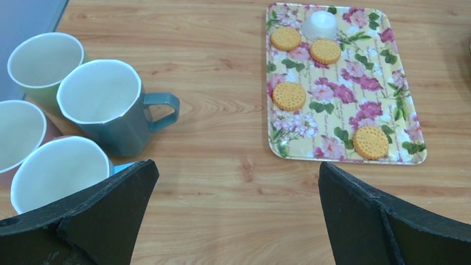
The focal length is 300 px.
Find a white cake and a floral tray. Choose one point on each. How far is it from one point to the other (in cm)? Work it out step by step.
White cake: at (320, 24), depth ≈ 47.3 cm
Floral tray: at (356, 87), depth ≈ 44.9 cm
Difference in the image plane ≈ 11.5 cm
Depth difference = 47.3 - 44.9 = 2.4 cm
Distance = √(difference in the image plane² + depth difference²) = √(11.5² + 2.4²) = 11.7 cm
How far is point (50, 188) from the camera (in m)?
0.290
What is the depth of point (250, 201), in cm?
36.5
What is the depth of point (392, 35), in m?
0.489
